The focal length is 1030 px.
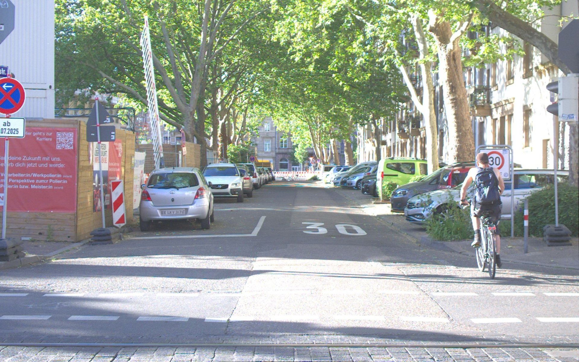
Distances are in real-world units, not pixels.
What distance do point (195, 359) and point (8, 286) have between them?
5.78 meters

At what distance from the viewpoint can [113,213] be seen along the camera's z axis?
21.4 meters

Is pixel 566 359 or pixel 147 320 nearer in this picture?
pixel 566 359

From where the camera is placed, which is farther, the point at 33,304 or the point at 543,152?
the point at 543,152

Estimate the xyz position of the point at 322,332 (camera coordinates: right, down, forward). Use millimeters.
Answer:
(344, 1507, 10117)

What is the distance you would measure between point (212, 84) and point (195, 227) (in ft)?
146

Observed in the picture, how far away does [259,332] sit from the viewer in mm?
10111

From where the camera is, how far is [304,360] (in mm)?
8718

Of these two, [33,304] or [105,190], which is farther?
[105,190]

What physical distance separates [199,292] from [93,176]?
9.33m

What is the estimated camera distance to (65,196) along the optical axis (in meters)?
21.3

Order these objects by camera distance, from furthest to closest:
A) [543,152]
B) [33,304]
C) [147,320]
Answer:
[543,152], [33,304], [147,320]

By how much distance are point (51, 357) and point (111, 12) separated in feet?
166

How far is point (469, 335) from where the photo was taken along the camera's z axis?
9.95 meters

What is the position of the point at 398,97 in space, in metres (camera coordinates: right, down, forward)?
(6.82, -4.84, 63.36)

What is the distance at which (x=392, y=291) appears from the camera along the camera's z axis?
1308 centimetres

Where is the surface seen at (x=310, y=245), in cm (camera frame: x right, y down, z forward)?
(44, 130, 1989)

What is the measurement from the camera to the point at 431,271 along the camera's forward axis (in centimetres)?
1570

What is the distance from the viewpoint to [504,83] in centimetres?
5230

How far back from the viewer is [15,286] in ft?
44.9

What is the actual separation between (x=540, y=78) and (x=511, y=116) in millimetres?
6835

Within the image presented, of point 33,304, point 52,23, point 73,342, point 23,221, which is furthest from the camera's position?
point 52,23

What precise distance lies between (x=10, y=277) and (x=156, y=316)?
4.62m
